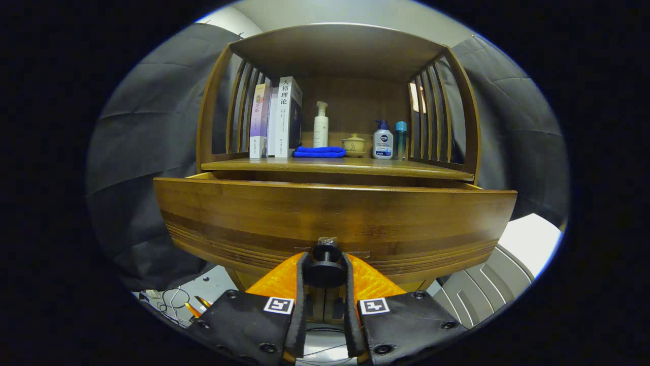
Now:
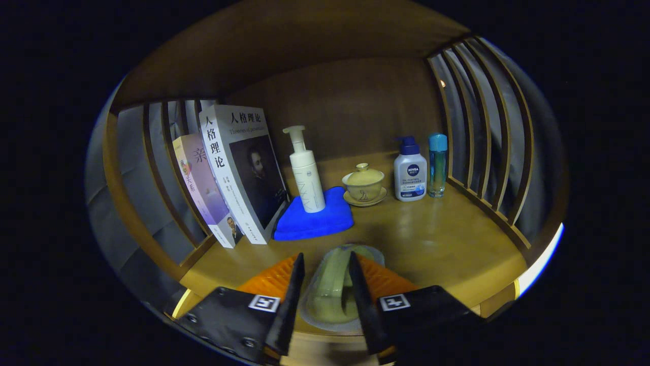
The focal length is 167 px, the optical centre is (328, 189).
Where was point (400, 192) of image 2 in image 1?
[375, 151]
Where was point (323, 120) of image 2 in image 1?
[336, 108]
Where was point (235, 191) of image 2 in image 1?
[285, 118]
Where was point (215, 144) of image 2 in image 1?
[285, 93]
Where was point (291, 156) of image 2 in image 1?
[316, 117]
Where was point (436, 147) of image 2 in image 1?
[399, 128]
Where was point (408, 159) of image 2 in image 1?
[382, 131]
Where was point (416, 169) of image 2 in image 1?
[386, 137]
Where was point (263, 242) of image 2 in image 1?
[285, 155]
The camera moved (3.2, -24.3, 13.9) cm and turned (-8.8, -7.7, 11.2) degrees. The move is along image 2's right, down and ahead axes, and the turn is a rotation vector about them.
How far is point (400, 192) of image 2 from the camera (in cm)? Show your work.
Same point in image 1: (375, 151)
Lens distortion: too large to triangulate
Estimated depth ≈ 29.7 cm
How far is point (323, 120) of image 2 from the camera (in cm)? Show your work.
Same point in image 1: (336, 108)
Lens distortion: too large to triangulate
Estimated depth ≈ 33.5 cm
